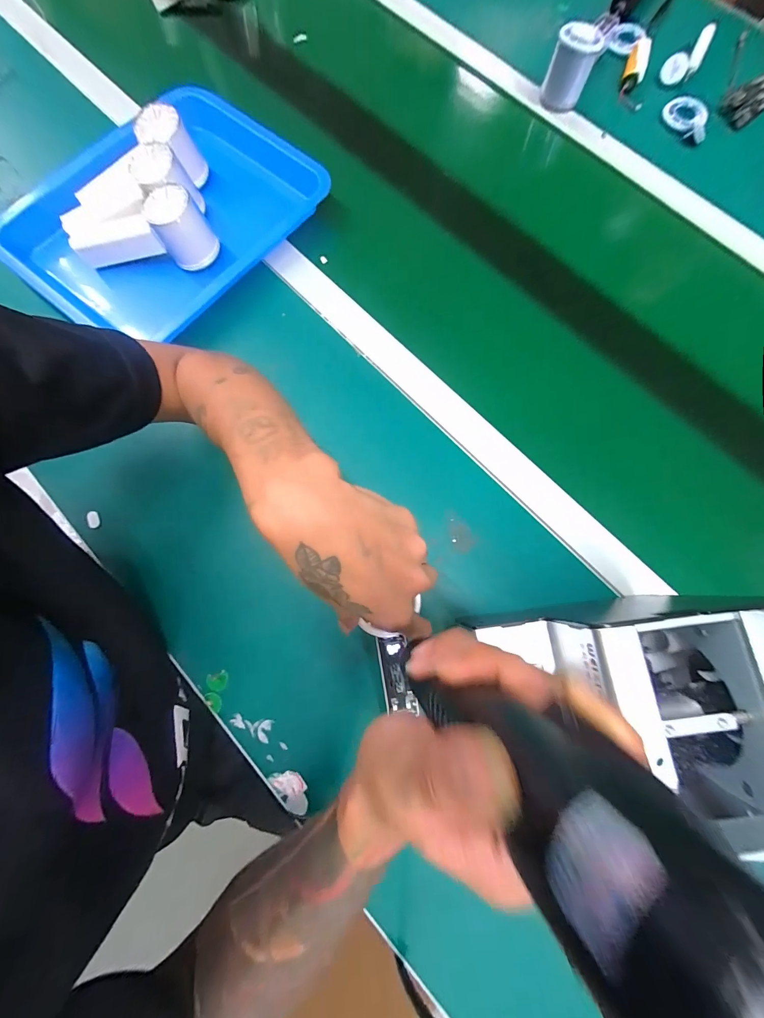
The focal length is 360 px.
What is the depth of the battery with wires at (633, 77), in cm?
49.8
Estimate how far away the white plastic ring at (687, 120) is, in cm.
49.2
